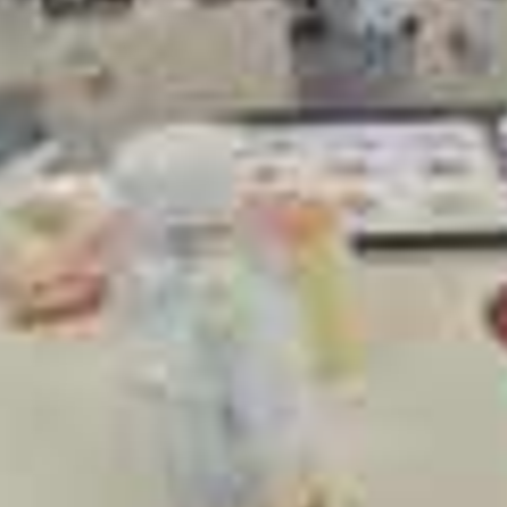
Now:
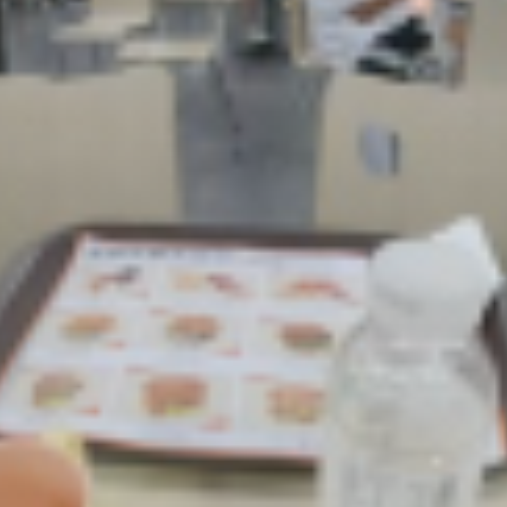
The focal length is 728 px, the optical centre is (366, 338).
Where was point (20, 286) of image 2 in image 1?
hidden
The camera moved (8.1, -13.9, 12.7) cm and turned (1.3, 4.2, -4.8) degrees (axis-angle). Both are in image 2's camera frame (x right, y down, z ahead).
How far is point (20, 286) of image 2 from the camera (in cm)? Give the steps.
Same point in image 1: hidden, so can't triangulate
Depth by eye ≈ 55.4 cm
